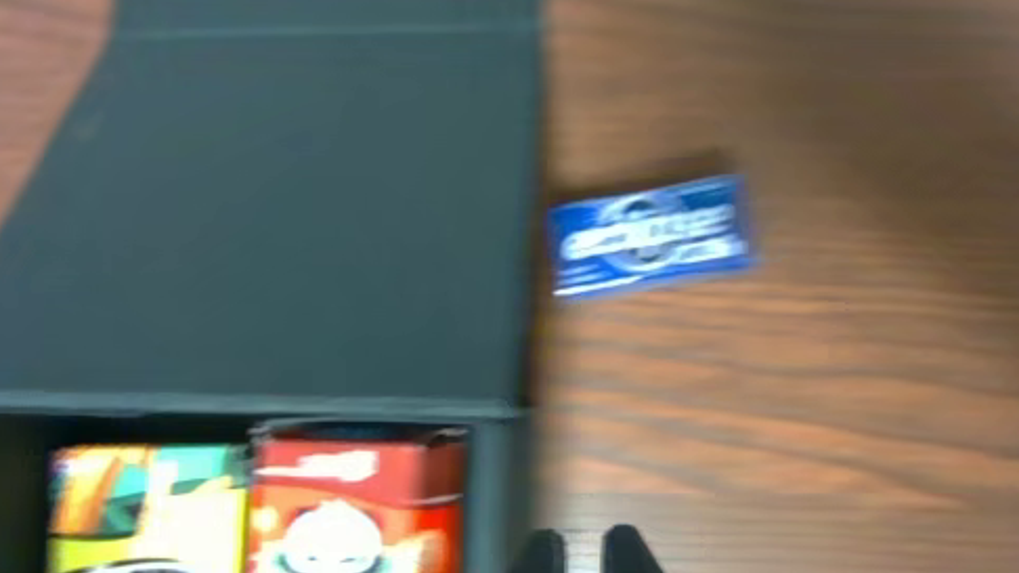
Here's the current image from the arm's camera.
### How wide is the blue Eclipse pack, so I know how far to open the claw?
37 millimetres

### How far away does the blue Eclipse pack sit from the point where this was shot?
270 millimetres

